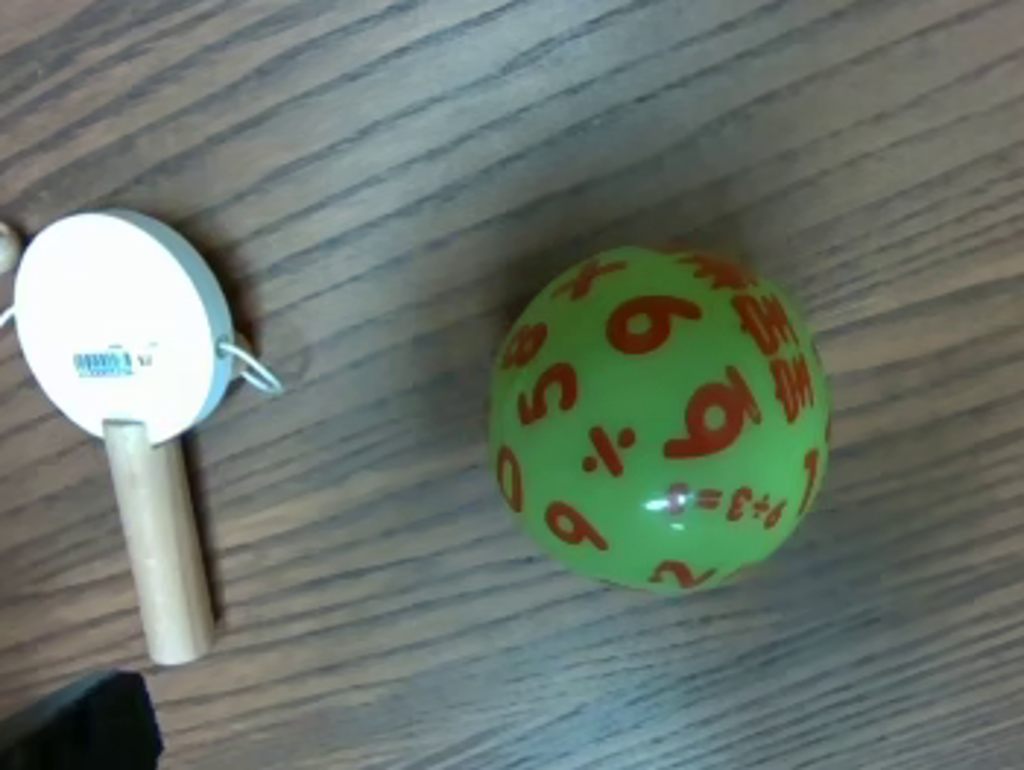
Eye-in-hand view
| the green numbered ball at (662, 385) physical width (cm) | 6 |
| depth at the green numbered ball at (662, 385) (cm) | 15 |
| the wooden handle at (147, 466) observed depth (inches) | 8 |
